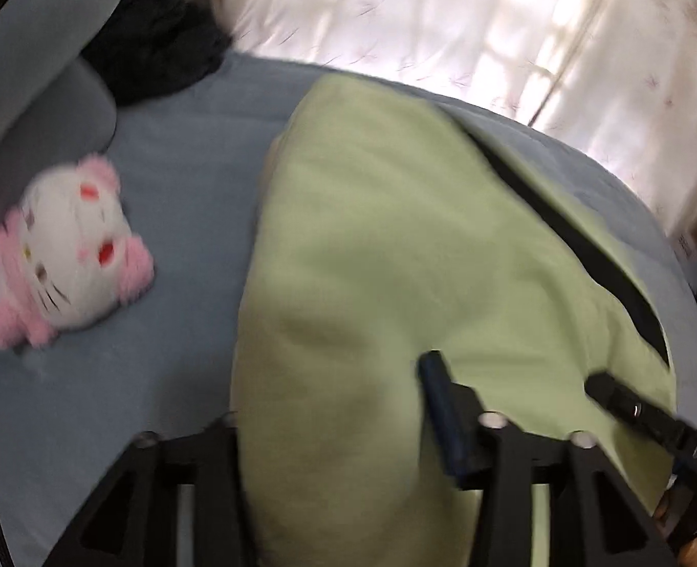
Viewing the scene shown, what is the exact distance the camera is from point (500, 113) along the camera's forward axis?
73.6cm

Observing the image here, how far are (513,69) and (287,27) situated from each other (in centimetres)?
61.7

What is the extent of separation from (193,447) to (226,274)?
0.926 ft

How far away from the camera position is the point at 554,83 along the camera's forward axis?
0.608m

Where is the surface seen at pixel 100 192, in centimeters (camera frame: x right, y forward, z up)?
(-26.9, 25.3, 9.8)

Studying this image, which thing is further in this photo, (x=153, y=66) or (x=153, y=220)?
(x=153, y=66)

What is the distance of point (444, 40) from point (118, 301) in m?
0.873

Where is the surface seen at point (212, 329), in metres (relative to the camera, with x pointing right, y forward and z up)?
(-0.138, 0.298, -0.046)

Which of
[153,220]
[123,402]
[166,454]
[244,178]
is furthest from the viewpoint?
[244,178]

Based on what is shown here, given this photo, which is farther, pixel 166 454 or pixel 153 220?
pixel 153 220

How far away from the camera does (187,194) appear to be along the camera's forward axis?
39.2 cm

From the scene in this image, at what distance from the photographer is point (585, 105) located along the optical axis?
61.7 cm

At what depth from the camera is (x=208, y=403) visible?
0.844ft

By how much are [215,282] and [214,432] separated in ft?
0.894

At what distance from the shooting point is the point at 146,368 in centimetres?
26.4

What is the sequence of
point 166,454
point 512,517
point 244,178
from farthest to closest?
point 244,178 > point 166,454 > point 512,517

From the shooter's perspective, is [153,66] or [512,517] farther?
[153,66]

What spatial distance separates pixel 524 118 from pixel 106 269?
3.293 feet

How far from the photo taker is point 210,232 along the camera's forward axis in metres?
0.363

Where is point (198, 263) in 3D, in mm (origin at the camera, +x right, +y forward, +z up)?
(-173, 337, 24)

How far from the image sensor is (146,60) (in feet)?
1.491

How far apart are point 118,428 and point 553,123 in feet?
3.752

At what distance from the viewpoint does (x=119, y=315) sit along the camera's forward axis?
28.5cm
